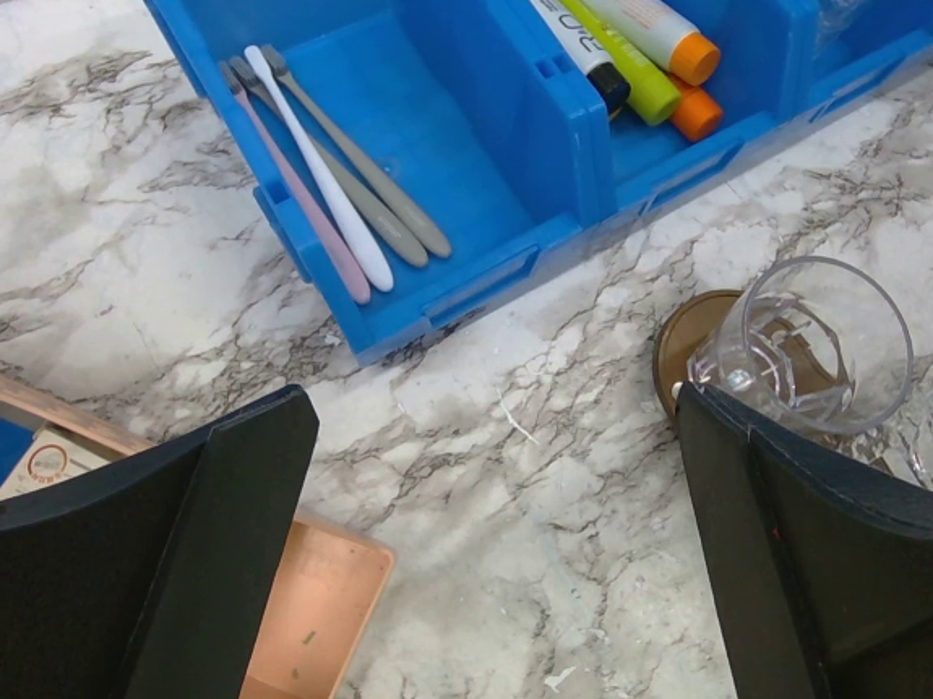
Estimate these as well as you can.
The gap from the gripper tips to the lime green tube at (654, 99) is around 12 inches.
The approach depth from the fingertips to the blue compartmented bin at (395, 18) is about 14 inches.
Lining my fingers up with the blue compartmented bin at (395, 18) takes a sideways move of 3 inches left.
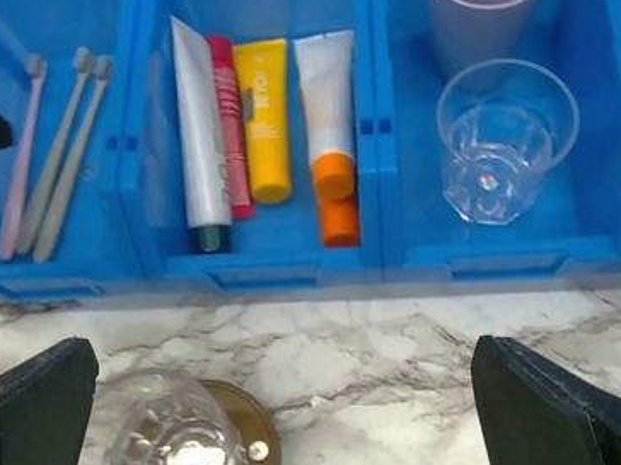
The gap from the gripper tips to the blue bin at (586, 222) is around 14 inches.
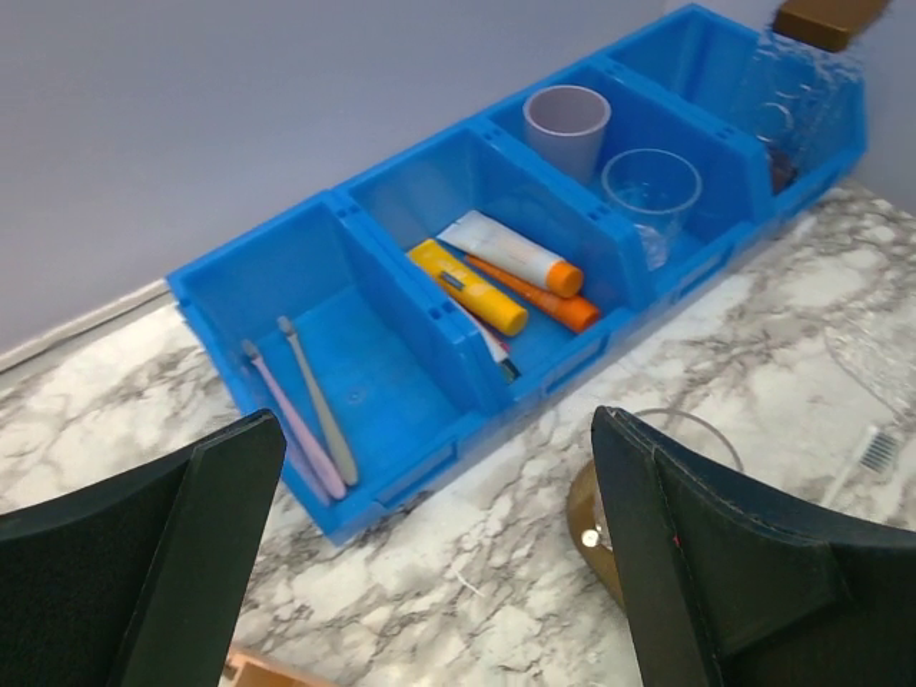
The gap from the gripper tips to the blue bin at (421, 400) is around 13 inches.
